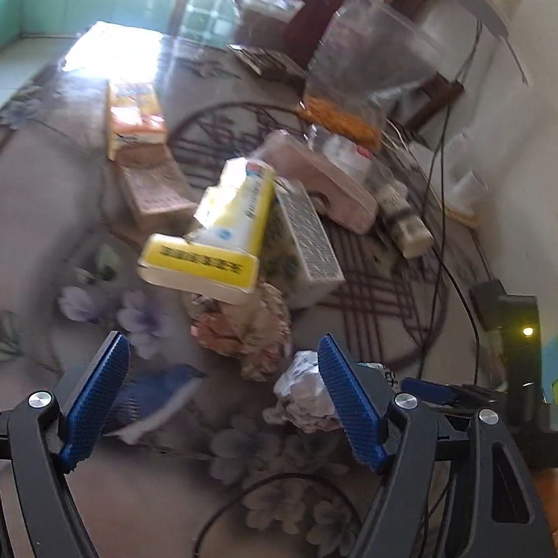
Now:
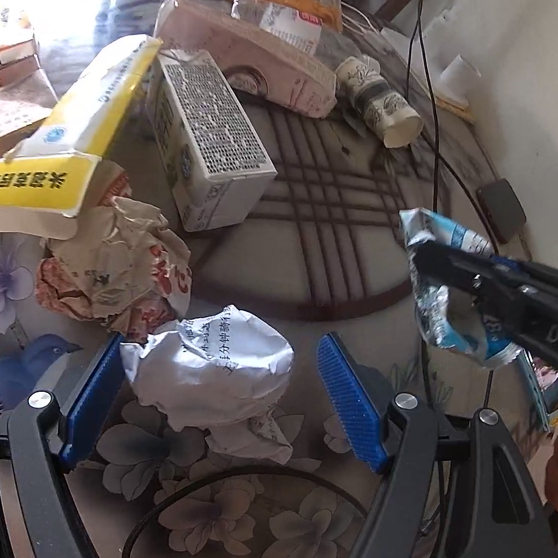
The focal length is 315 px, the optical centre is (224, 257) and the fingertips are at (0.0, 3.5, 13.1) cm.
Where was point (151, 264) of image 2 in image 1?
[278, 324]
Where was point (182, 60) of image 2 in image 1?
[288, 189]
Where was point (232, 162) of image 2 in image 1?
[322, 271]
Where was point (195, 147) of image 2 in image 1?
[302, 259]
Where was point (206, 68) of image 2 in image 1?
[302, 198]
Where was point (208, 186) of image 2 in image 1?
[307, 284]
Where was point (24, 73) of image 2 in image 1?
[158, 158]
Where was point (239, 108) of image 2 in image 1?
[323, 232]
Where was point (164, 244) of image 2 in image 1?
[283, 314]
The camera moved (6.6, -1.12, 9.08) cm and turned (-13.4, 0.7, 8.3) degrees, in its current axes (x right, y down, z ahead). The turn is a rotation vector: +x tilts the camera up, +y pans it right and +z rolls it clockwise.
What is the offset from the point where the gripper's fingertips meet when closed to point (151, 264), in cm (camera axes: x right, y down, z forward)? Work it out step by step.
Match in image 1: (278, 324)
Lens distortion: small
Without the rotation = (278, 324) rotated by (13.4, -0.7, -8.3) degrees = (277, 242)
Disparity in x = 277 - 151 = 126 px
Pixels from centre = 277 - 224 = 53 px
Depth = (focal length * move right - pixels from centre * move ahead) / disparity = (315 * 6.6 - 53 * 9.08) / 126 = (2079 - 481.24) / 126 = 1597.76 / 126 = 12.7 cm
Right of the camera = (x - centre x) * depth / focal length = (151 - 224) * 12.7 / 315 = -2.9 cm
Down from the camera = (y - centre y) * depth / focal length = (264 - 257) * 12.7 / 315 = 0.3 cm
From the fingertips = (right, down, depth) - fingertips = (-2.9, 0.3, 12.7) - (0.0, 3.5, 13.1) = (-2.9, -3.2, -0.4) cm
Between the fingers? no
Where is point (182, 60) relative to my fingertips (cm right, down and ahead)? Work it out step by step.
Match in image 1: (288, 189)
Lens distortion: too large to triangulate
Depth by eye: about 16.4 cm
Right of the camera: about -2.5 cm
Down from the camera: about -12.0 cm
From the fingertips = (right, down, depth) - fingertips = (-2.5, -12.0, 16.4) - (0.0, 3.5, 13.1) = (-2.5, -15.5, 3.3) cm
Between the fingers? no
